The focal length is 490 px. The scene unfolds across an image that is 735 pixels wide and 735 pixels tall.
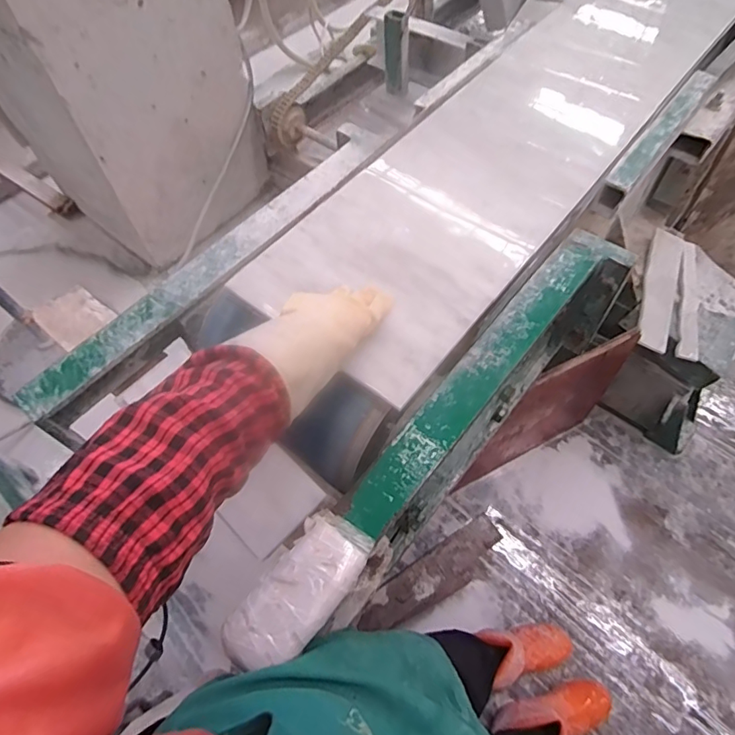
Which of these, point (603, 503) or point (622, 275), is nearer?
point (622, 275)

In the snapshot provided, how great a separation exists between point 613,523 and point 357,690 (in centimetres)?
93.9

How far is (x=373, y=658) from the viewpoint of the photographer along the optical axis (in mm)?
563

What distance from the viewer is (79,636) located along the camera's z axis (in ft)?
0.68

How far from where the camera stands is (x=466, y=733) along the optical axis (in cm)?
56.4

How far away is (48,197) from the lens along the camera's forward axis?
1.80 meters

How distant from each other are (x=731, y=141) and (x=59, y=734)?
1322 mm

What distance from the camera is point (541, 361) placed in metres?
0.89

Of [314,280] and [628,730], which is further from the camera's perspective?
[628,730]

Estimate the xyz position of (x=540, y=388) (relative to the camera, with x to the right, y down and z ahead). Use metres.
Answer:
(0.346, 0.043, 0.984)

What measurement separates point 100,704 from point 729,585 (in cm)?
136.0

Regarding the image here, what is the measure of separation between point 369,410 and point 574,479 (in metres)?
0.89

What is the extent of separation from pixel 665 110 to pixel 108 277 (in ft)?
5.24

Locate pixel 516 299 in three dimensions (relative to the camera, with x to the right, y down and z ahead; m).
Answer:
(0.207, -0.095, 0.682)

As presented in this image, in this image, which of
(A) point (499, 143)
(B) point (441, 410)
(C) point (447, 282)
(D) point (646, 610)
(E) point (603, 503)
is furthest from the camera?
(E) point (603, 503)

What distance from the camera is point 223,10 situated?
1372 millimetres

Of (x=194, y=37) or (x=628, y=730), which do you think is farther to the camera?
(x=194, y=37)

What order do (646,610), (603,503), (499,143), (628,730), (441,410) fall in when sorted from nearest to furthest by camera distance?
(441,410), (499,143), (628,730), (646,610), (603,503)

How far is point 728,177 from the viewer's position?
1077 millimetres

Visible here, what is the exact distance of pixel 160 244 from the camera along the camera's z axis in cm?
160.8

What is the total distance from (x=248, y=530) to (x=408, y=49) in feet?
4.49

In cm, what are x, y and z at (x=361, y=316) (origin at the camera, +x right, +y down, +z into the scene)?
(-0.7, -6.0, 57.7)

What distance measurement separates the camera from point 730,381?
1.40 m
